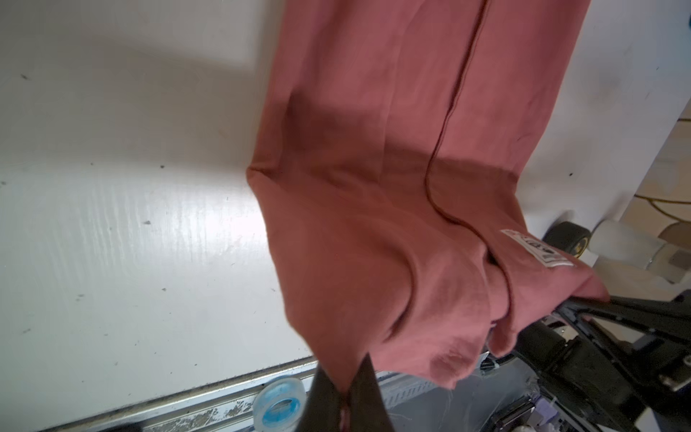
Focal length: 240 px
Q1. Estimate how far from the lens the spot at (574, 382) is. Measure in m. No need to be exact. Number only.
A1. 0.32

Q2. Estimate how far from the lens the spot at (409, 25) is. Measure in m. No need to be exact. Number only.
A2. 0.15

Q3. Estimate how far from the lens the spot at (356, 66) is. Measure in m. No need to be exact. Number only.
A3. 0.14

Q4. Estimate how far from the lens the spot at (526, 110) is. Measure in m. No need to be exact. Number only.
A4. 0.23

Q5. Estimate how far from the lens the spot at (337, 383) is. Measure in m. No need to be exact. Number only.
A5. 0.07

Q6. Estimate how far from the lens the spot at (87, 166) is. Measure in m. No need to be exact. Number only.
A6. 0.12

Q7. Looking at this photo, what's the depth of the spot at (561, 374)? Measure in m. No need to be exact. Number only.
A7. 0.34

